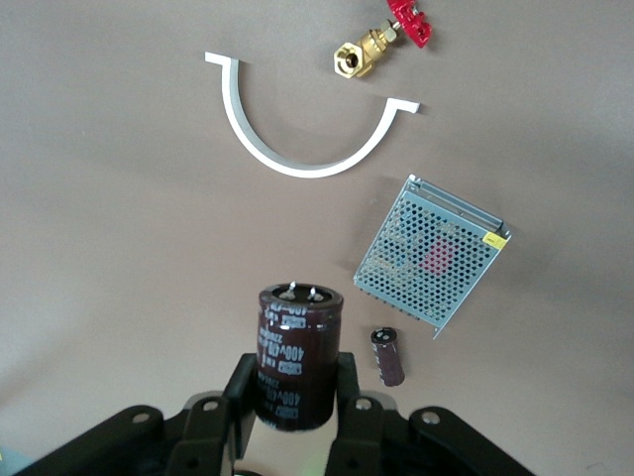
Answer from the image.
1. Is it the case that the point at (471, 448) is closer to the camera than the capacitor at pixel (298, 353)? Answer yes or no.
Yes.
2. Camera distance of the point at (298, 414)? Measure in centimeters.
13.0
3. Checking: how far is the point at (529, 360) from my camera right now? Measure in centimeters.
41.2
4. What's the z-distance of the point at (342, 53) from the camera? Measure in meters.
0.313
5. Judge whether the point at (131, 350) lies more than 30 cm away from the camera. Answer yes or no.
Yes.
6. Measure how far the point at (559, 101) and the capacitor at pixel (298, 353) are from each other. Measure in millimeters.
316
